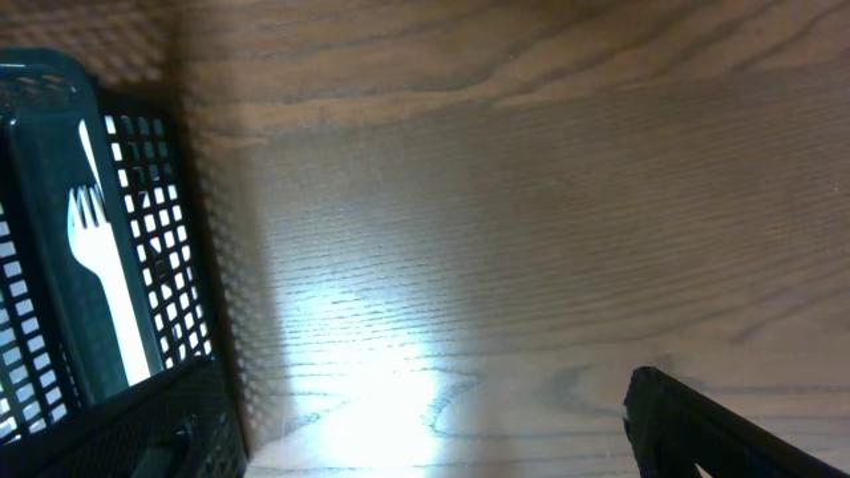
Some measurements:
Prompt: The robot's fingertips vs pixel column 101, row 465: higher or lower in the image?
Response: Higher.

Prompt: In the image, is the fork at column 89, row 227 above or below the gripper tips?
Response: Above.

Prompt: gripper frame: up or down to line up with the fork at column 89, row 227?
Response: Down.

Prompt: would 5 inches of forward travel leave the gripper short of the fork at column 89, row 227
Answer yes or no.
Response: Yes.

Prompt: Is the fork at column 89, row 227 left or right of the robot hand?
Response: left

